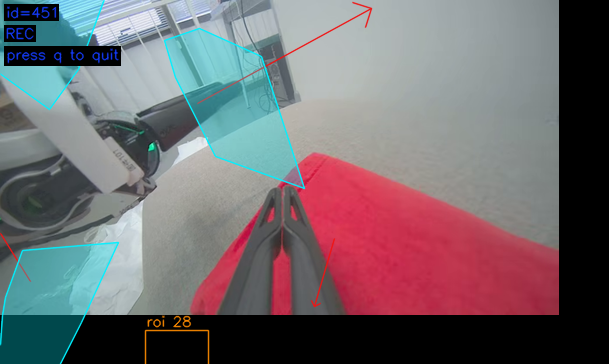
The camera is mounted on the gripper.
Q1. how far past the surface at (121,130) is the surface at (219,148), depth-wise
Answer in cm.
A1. The surface at (219,148) is 37.8 centimetres farther back.

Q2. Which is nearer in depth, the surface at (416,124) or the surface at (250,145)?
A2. It's the surface at (416,124).

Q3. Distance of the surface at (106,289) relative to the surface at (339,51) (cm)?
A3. The distance is about 104.0 centimetres.

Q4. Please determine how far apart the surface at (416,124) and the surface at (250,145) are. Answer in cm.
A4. About 29.9 centimetres, straight-line.

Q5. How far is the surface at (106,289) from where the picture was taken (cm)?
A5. Close to 54.1 centimetres.

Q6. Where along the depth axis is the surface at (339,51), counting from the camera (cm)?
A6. 79.6 centimetres.

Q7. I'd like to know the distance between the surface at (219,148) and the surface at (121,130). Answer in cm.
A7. That's roughly 38.2 centimetres.

